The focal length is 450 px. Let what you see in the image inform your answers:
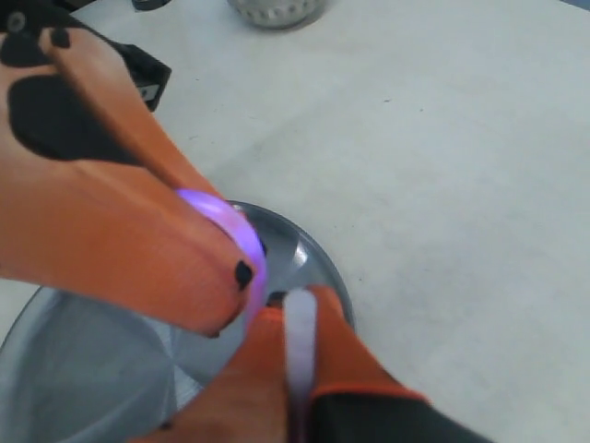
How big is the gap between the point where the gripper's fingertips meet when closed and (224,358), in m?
0.200

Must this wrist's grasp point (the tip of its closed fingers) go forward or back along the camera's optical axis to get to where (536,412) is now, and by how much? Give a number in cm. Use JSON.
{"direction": "forward", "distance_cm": 12.8}

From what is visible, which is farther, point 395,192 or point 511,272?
point 395,192

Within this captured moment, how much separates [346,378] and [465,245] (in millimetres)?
265

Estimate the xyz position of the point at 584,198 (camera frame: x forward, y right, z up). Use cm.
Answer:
(32.2, 20.4, 0.3)

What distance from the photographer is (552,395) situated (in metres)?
0.251

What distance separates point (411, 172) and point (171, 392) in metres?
0.240

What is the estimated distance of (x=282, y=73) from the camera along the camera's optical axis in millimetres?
491

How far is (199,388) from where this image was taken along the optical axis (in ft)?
0.960

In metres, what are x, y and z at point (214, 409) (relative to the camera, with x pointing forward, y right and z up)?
(0.067, -0.012, -0.030)

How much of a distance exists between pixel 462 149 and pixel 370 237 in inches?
4.42

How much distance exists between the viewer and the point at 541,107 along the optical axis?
383mm

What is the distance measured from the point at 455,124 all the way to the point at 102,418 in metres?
0.346

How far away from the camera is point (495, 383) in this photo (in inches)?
10.27

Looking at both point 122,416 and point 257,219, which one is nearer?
point 122,416

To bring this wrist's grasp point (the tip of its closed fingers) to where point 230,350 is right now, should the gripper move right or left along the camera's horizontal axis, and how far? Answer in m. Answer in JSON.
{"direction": "left", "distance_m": 0.042}

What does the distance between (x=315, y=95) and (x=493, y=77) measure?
165mm

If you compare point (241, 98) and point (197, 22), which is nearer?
point (241, 98)

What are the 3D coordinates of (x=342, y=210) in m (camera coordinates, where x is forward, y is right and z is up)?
(0.359, 0.038, -0.007)

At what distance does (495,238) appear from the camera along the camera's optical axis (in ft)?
1.040

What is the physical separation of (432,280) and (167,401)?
190 mm

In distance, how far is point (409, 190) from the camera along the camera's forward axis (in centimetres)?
35.8

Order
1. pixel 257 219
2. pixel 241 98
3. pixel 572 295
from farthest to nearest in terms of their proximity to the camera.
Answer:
pixel 241 98
pixel 257 219
pixel 572 295

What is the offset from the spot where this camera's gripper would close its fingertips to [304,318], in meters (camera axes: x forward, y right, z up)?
(-0.019, 0.003, 0.006)

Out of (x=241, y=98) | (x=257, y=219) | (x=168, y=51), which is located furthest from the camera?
(x=168, y=51)

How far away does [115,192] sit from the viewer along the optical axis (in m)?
0.084

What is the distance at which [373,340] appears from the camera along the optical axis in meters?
0.291
